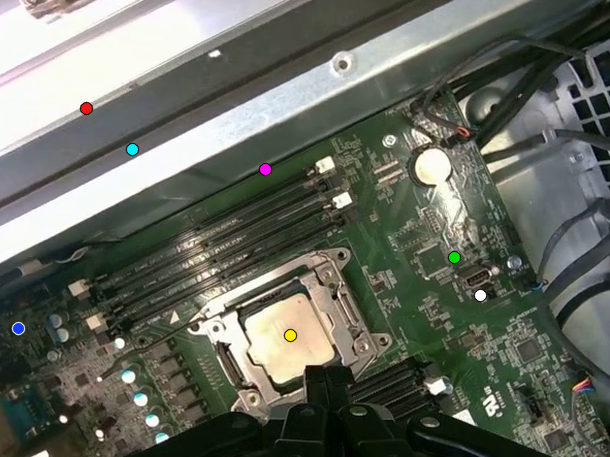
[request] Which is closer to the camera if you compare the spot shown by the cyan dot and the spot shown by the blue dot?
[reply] the spot shown by the cyan dot
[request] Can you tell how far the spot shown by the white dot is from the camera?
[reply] 24.1 centimeters
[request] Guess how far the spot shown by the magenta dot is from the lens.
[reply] 23.0 centimeters
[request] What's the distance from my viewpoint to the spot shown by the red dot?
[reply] 25.7 centimeters
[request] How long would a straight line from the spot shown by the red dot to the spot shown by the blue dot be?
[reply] 14.0 centimeters
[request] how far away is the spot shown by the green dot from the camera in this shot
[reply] 24.0 centimeters
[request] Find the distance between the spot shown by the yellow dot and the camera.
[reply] 23.2 centimeters
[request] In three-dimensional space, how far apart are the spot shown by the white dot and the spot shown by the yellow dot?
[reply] 11.4 centimeters
